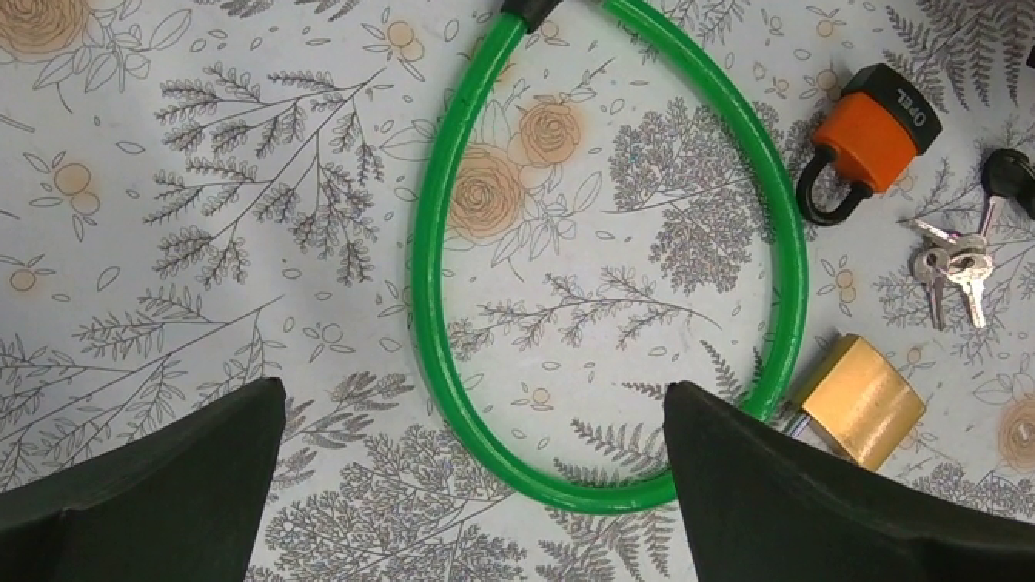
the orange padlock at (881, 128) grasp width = 1.7 inches.
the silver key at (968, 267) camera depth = 13.0 inches.
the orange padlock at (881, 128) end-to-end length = 2.8 inches.
